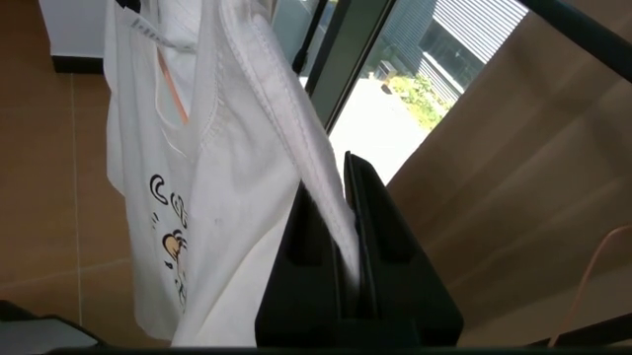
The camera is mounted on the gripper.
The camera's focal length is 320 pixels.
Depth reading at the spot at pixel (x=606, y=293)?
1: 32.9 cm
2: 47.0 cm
2: 47.0 cm
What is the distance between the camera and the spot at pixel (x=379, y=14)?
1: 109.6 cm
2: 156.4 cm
1: 109.6 cm
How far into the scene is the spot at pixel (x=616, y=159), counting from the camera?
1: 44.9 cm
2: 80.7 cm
1: 44.9 cm
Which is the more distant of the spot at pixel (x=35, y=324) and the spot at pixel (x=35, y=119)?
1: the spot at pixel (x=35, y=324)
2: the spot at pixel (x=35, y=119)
2: the spot at pixel (x=35, y=119)
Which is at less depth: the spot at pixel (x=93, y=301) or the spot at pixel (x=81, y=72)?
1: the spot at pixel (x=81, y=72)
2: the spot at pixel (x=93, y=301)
2: the spot at pixel (x=93, y=301)
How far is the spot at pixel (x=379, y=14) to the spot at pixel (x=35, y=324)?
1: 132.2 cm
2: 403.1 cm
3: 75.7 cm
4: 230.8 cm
1: 132.2 cm
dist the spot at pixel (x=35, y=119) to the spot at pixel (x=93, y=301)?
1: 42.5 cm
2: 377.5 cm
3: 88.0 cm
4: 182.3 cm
3: 88.0 cm
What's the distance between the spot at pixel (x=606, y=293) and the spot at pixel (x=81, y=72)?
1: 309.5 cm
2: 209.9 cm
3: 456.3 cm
2: 209.9 cm
